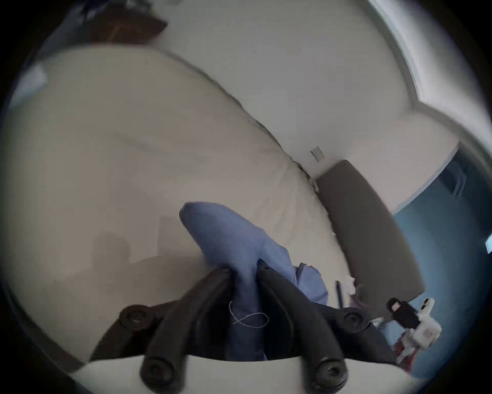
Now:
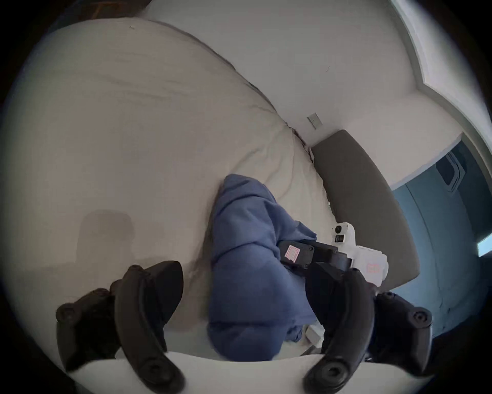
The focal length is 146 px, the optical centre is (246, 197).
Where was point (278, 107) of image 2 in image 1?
[283, 144]
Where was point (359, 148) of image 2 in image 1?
[360, 176]
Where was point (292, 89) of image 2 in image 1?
[295, 125]
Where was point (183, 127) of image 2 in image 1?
[212, 196]
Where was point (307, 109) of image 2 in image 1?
[310, 142]
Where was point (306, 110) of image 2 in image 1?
[309, 144]
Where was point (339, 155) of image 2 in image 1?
[342, 186]
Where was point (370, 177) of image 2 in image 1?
[371, 205]
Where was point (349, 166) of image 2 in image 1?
[351, 195]
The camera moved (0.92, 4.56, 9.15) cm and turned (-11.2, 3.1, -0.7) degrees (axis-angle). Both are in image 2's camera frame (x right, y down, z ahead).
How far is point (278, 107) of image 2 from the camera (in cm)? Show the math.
Match in image 1: (283, 144)
Lens distortion: too large to triangulate
Estimated depth: about 117.0 cm
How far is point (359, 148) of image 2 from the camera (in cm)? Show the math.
Match in image 1: (360, 176)
Lens distortion: too large to triangulate
Estimated depth: about 101.1 cm
